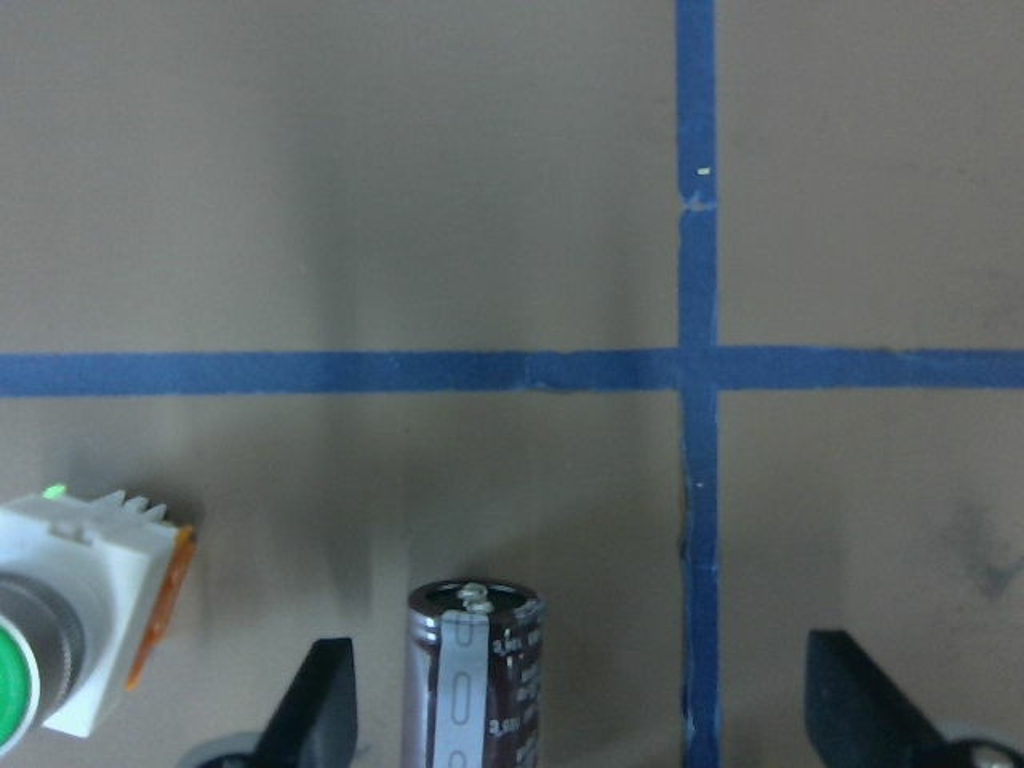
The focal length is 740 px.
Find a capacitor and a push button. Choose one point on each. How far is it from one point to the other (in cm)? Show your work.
Capacitor: pixel (474, 671), depth: about 14.9 cm
Push button: pixel (79, 624), depth: about 12.6 cm
Difference across the image: about 6.8 cm
Depth difference = 14.9 - 12.6 = 2.3 cm
Total distance = sqrt(difference across the image^2 + depth difference^2) = sqrt(6.8^2 + 2.3^2) = 7.2 cm
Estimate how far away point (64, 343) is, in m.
0.168
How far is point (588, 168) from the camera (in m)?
0.179
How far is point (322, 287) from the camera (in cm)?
17.3
